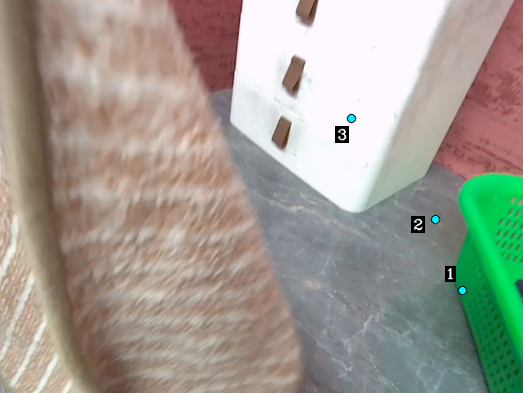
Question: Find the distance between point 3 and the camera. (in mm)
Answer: The depth is 427 mm.

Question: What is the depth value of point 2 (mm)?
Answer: It's about 487 mm away.

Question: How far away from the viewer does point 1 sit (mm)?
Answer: Around 384 mm.

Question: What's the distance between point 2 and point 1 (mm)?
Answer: I get 121 mm.

